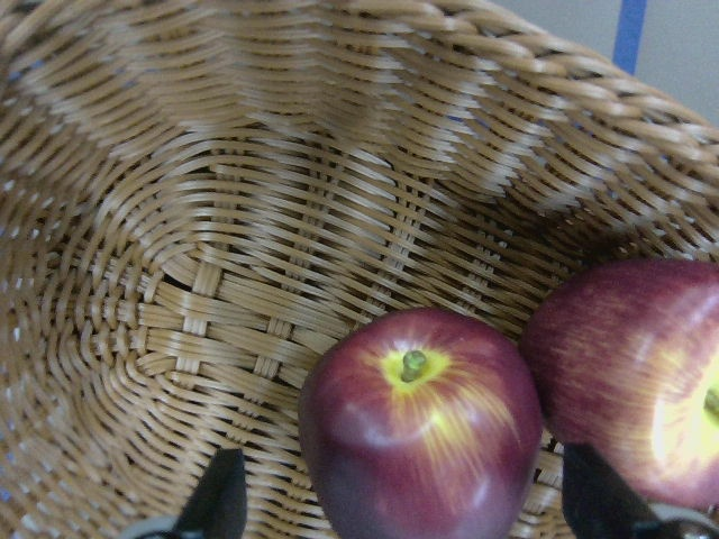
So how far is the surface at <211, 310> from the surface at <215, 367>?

It's about 2.3 centimeters.

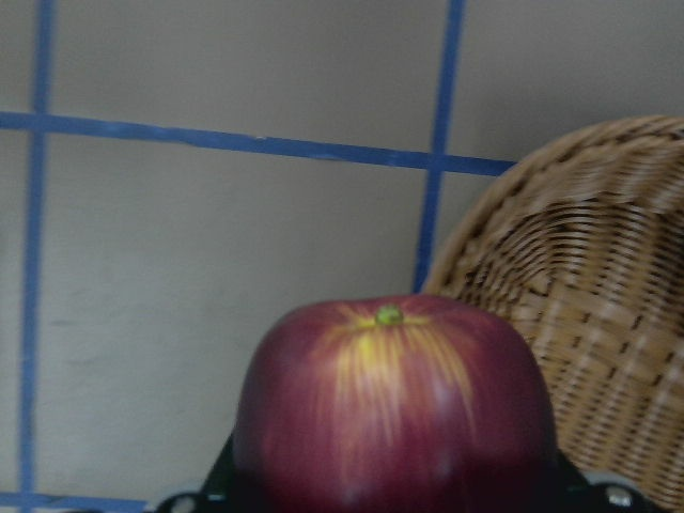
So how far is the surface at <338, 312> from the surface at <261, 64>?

It's about 17.2 centimeters.

